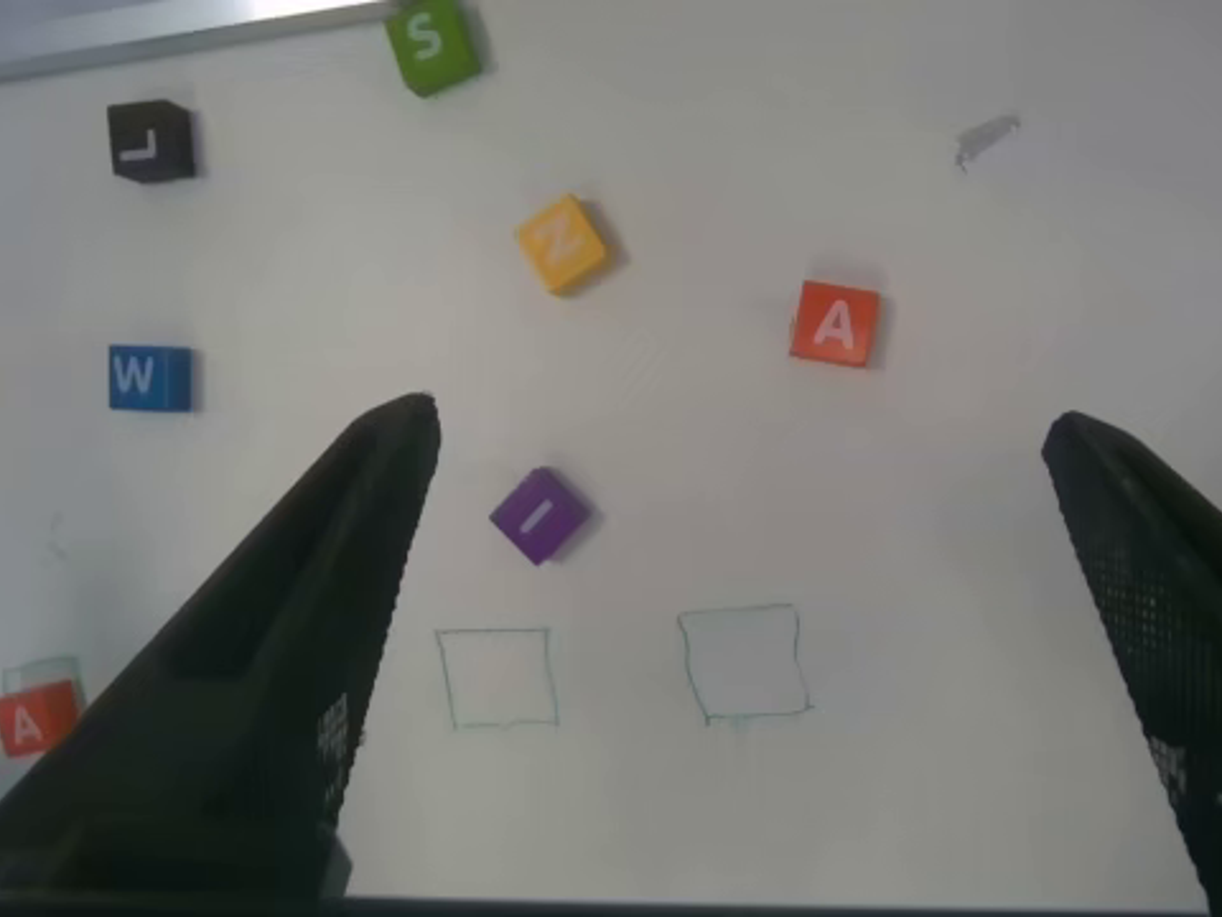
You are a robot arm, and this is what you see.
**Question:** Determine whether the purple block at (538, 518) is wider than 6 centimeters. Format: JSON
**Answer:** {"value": false}

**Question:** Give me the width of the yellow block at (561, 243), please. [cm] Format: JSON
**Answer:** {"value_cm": 2.8}

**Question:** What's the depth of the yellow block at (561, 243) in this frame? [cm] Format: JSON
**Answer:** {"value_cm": 33.4}

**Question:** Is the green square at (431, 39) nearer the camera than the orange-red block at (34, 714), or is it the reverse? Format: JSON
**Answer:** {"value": "green square"}

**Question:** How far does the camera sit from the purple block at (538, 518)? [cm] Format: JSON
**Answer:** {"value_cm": 34.5}

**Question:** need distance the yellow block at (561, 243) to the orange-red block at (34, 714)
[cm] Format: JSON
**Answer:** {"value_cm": 33.6}

